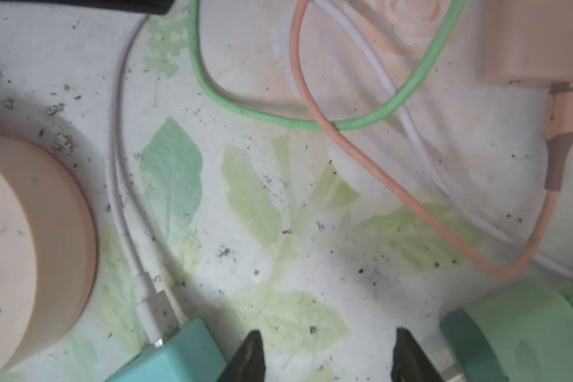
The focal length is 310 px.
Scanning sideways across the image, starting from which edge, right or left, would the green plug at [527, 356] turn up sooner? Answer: Right.
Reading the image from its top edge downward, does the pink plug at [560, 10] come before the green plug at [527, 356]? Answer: Yes.
